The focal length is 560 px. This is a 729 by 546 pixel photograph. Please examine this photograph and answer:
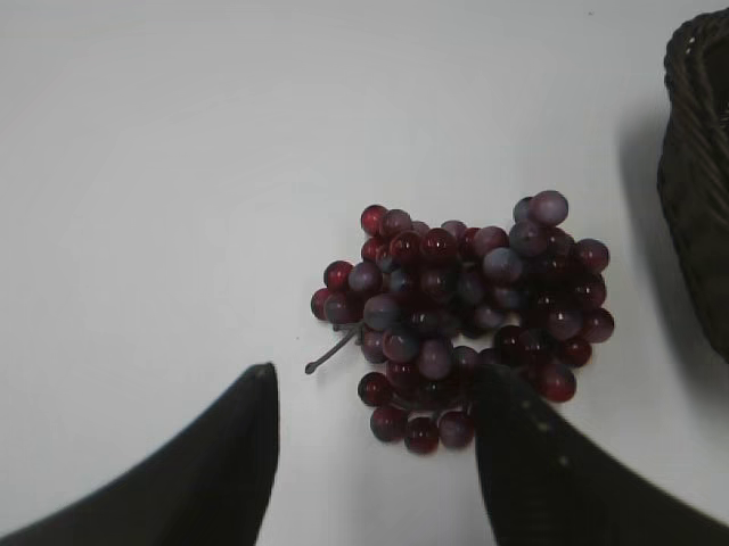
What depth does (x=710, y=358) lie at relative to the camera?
1.032ft

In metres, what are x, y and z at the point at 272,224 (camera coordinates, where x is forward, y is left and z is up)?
(0.354, 0.060, 0.021)

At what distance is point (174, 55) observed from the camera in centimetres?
39.7

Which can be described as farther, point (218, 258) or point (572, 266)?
point (218, 258)

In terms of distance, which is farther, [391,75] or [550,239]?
[391,75]

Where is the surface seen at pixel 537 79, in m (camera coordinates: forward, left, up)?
(0.375, -0.113, 0.119)

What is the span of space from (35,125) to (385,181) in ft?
0.80

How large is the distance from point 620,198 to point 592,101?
69mm

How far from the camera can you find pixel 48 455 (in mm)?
319

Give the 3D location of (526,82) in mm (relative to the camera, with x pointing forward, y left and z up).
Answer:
(375, -106, 117)

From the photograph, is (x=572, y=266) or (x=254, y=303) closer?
(x=572, y=266)

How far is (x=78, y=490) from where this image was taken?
31.2 centimetres

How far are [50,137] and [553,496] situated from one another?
0.40 metres

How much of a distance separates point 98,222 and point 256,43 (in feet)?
0.54

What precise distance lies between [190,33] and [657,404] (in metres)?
0.38

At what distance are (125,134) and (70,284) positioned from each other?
10.6 centimetres

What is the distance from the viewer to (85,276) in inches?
13.75

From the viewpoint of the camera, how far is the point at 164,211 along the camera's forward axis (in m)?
0.36

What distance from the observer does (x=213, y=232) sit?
1.163 ft

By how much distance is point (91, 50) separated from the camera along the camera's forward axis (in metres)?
0.40

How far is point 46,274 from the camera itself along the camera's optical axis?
1.151 feet
